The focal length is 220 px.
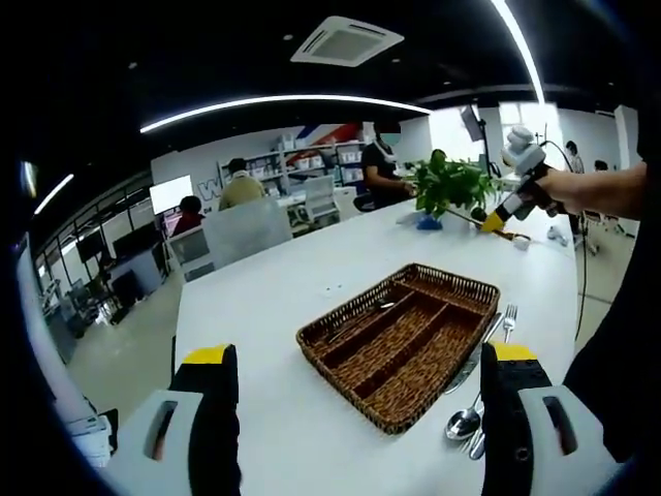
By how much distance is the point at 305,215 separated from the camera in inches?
119.76

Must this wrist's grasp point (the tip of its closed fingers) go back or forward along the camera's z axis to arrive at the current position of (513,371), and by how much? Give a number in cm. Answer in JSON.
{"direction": "back", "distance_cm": 6.5}

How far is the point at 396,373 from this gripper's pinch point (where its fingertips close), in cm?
24.4

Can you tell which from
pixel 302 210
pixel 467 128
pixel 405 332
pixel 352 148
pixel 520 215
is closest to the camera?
pixel 520 215

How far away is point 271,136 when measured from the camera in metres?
4.350

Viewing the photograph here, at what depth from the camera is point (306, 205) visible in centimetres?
282.5

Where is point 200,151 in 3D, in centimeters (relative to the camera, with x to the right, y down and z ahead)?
(-326.0, -223.8, 351.6)

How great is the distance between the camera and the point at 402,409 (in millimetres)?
245

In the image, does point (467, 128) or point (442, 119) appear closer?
point (467, 128)

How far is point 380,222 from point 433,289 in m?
0.691

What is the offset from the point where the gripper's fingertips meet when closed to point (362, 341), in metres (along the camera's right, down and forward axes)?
(0.023, 0.108, 0.252)

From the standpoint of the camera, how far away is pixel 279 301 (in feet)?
1.904

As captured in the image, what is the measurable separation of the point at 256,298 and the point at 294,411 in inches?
16.41

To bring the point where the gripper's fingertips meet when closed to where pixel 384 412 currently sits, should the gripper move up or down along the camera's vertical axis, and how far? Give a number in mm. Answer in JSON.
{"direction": "down", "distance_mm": 173}

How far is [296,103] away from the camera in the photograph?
390.8 centimetres

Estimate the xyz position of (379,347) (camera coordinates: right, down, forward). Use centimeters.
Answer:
(5.3, 17.0, 37.1)

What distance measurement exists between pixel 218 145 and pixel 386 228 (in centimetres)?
469.7

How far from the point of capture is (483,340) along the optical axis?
32.7 centimetres

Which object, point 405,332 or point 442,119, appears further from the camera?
point 442,119

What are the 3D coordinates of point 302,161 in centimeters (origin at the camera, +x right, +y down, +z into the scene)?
(-112.1, -213.2, 461.9)

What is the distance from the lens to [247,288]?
681 mm

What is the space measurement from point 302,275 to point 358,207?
1.444 m

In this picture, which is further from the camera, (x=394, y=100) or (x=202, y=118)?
(x=394, y=100)

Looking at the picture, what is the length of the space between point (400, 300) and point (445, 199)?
1.594 ft

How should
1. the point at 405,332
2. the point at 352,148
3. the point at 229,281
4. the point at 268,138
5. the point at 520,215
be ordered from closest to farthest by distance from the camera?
the point at 520,215
the point at 405,332
the point at 229,281
the point at 268,138
the point at 352,148

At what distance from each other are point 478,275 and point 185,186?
3.100m

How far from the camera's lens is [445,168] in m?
0.732
